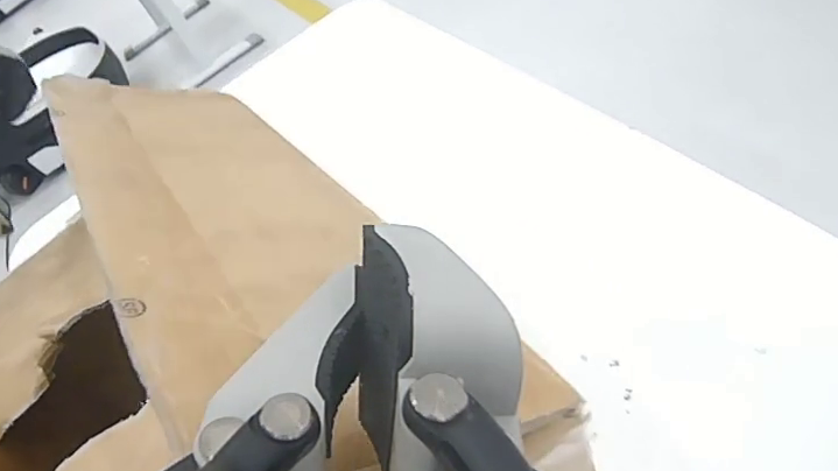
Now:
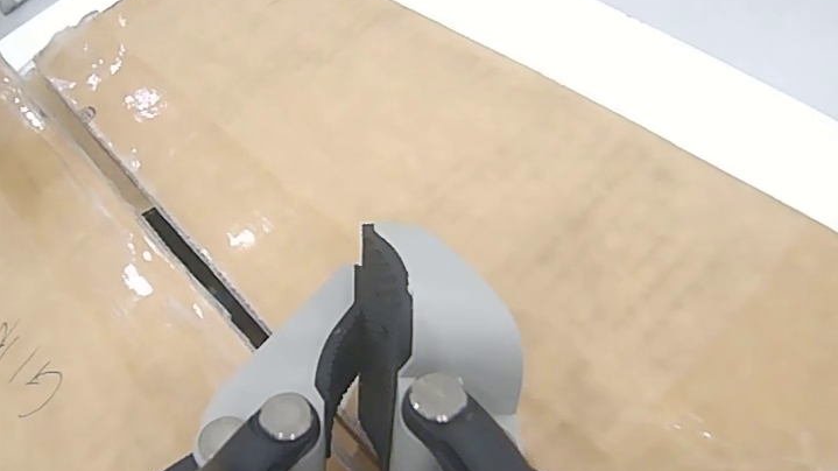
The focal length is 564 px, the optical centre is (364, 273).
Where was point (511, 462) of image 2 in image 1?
on the gripper
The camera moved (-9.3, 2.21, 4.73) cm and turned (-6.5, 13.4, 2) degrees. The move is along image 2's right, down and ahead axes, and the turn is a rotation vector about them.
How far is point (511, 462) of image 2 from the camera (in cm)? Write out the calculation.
In image 1: it moves with the camera, so can't triangulate
Depth: about 7.8 cm
